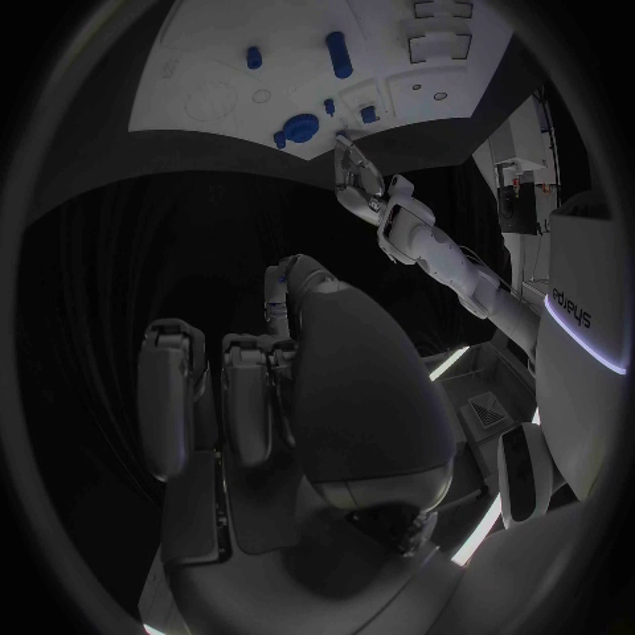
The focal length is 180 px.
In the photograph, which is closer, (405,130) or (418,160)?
(405,130)

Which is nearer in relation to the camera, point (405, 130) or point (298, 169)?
point (405, 130)

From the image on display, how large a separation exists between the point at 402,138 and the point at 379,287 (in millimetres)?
909

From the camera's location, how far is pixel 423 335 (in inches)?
50.78

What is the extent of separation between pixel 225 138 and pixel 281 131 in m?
0.094

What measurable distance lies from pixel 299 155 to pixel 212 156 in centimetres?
20.0

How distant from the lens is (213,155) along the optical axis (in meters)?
0.234

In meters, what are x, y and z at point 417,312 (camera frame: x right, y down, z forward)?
(0.794, -0.017, 1.219)

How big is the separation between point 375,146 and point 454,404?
3.158 m

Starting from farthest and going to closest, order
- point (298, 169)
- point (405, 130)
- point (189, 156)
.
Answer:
point (298, 169) > point (405, 130) > point (189, 156)

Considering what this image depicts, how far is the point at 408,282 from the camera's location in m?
1.139

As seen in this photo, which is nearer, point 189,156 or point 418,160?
point 189,156

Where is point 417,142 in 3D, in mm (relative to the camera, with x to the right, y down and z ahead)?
(270, -362, 329)

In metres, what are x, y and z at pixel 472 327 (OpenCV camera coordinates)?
(1.391, 0.082, 1.175)

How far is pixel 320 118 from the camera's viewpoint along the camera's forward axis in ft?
0.739

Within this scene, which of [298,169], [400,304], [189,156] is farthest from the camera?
[400,304]

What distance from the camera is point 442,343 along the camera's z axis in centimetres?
129.5

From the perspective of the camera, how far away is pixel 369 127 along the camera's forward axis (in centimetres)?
26.6

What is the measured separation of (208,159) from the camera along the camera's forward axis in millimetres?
238

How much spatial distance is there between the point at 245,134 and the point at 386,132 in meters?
0.295

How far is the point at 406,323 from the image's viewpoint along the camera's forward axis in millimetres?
1265

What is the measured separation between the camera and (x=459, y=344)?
4.145 feet

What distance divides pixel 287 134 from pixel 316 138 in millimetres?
89
